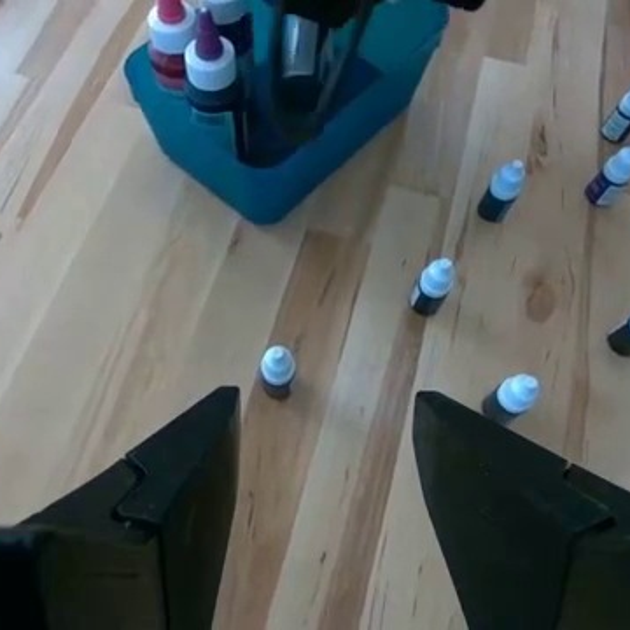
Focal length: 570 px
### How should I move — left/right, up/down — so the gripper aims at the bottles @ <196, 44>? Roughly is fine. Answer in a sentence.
Go 57 millimetres left and 90 millimetres up.

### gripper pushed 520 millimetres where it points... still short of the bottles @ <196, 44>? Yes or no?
No.

